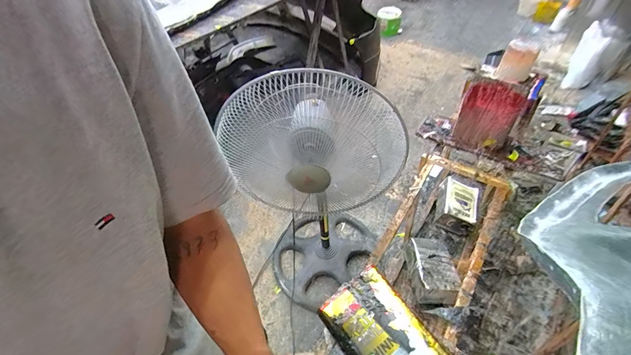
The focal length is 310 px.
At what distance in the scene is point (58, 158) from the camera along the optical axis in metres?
0.193

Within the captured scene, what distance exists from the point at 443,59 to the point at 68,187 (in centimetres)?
275.4

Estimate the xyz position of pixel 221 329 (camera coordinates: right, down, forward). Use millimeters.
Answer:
(-108, 174, 353)

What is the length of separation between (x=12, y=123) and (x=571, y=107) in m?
2.615

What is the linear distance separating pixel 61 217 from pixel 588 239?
2.855ft

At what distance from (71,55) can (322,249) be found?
123.9 centimetres

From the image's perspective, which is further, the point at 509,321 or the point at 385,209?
the point at 385,209

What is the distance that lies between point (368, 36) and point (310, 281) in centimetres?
152.0

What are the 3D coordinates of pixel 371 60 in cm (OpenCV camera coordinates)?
(38.0, -79.9, 210.1)

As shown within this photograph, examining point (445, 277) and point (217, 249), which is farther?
point (445, 277)

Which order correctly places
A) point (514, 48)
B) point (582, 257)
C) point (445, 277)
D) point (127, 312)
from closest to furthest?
point (127, 312) < point (582, 257) < point (514, 48) < point (445, 277)

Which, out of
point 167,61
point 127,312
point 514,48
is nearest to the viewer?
point 167,61

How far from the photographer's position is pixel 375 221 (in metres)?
1.537

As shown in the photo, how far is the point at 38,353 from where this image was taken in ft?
0.750

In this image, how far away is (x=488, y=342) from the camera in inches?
44.50

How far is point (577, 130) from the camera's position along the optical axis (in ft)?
5.819

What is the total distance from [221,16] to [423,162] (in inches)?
37.97

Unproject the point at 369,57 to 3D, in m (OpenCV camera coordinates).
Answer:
(0.363, -0.803, 2.063)

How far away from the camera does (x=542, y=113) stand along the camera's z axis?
2.003 m

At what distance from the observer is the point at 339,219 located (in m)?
1.539

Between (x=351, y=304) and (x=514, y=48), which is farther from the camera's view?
(x=514, y=48)

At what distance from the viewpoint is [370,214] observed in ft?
5.176

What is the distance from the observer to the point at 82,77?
0.619 ft
